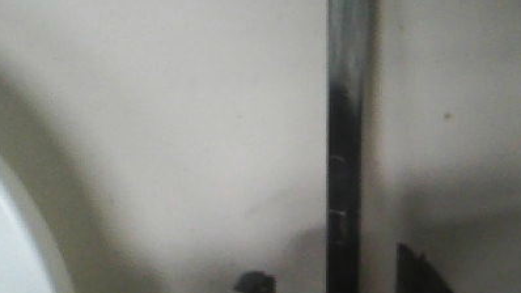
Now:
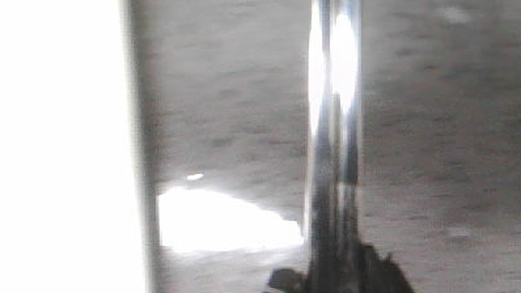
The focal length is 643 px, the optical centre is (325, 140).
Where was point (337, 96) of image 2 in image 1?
moved
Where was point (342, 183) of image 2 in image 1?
moved
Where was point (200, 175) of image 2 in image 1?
out of view
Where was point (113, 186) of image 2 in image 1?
out of view
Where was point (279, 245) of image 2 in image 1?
out of view
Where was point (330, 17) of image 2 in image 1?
moved
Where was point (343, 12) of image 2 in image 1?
moved
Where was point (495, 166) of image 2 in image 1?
out of view
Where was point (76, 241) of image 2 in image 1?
out of view
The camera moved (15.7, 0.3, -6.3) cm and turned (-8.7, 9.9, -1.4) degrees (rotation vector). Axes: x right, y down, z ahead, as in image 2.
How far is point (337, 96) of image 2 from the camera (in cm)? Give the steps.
Same point in image 1: it moved, so can't triangulate
Depth by eye ≈ 10.9 cm
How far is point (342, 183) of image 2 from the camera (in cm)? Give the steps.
Same point in image 1: it moved, so can't triangulate
Depth by eye ≈ 11.0 cm
